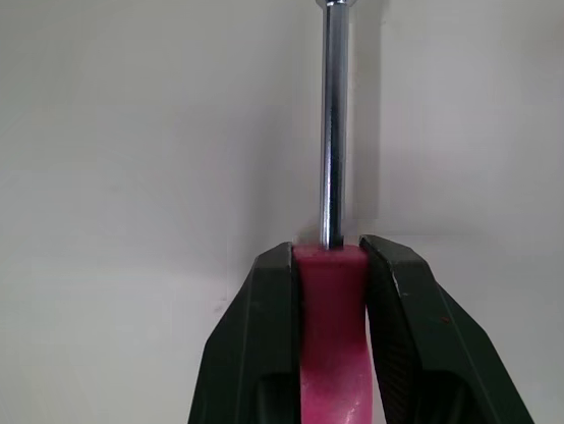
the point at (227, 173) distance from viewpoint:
10.5 cm
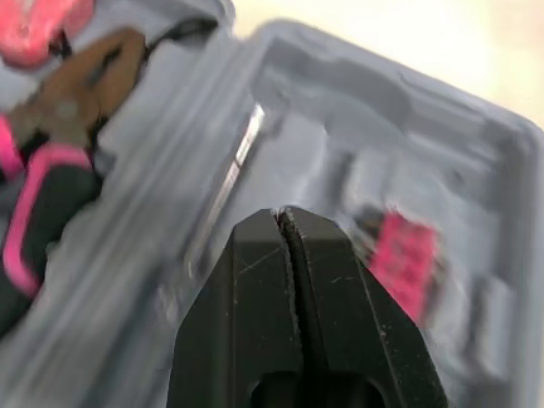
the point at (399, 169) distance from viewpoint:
17.2 cm
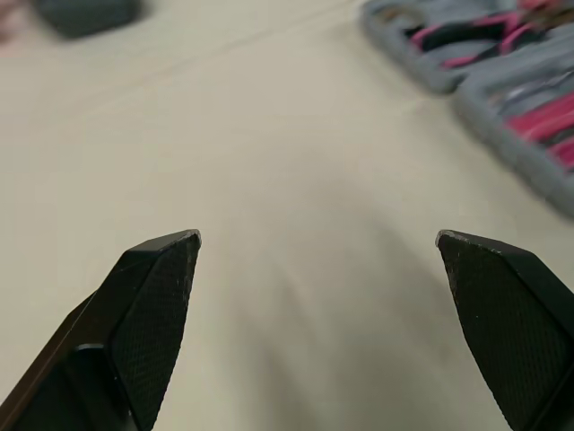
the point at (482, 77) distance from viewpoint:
23.7 cm
